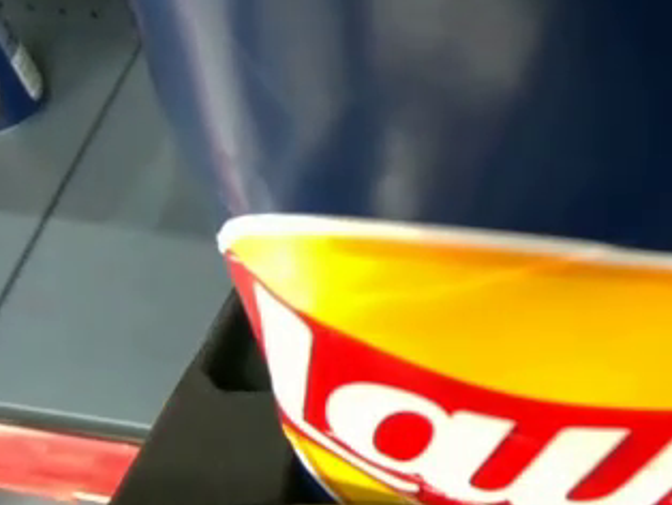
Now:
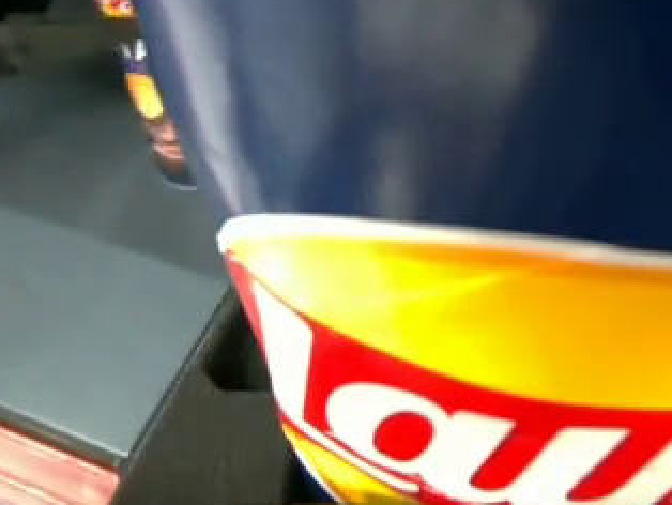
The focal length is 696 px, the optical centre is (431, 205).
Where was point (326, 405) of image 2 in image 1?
on the gripper
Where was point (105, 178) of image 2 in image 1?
out of view
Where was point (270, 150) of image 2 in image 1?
on the gripper
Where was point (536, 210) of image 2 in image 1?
on the gripper
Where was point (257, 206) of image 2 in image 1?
on the gripper
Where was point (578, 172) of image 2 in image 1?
on the gripper
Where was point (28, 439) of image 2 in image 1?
out of view
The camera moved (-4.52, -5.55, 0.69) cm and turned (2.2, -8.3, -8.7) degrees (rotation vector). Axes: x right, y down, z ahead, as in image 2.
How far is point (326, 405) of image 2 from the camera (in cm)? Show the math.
Match in image 1: it moves with the camera, so can't triangulate
Depth: about 6.3 cm
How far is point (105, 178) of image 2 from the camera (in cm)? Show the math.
Match in image 1: out of view, so can't triangulate
Depth: about 49.5 cm
